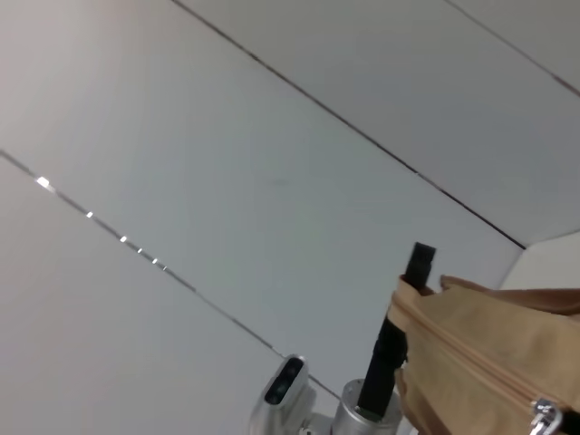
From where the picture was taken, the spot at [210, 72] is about 98.7cm away.
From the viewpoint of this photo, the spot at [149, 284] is 92.6cm away.
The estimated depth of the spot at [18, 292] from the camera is 90.7cm.
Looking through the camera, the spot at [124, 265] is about 92.8cm away.
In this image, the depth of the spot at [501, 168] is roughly 92.3cm.
